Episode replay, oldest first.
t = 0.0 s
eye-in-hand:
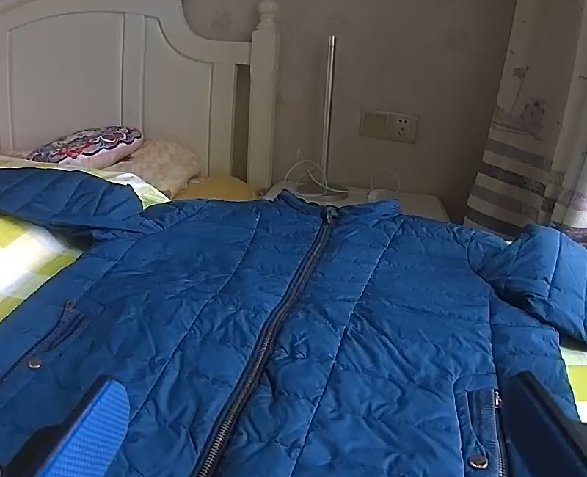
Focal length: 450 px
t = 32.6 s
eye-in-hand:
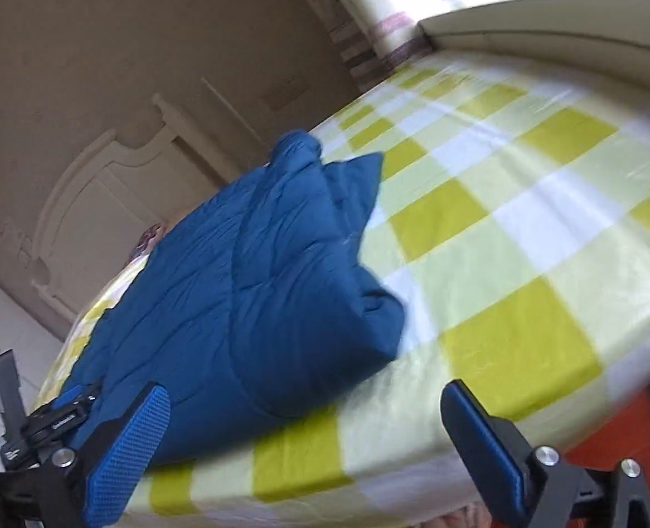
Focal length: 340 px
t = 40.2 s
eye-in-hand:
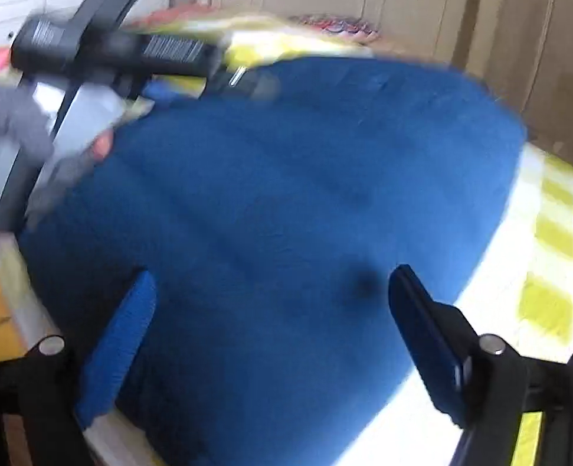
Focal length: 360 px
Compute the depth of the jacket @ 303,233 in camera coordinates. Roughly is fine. 147 mm
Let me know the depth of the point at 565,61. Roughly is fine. 833 mm
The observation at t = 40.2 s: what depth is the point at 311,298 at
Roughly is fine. 132 mm
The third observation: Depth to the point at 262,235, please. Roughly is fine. 147 mm
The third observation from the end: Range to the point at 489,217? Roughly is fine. 1075 mm
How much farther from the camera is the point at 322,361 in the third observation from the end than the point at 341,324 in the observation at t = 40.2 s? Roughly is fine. 236 mm
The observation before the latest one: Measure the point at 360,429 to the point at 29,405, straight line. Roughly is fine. 2536 mm
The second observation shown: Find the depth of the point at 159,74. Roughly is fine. 1120 mm
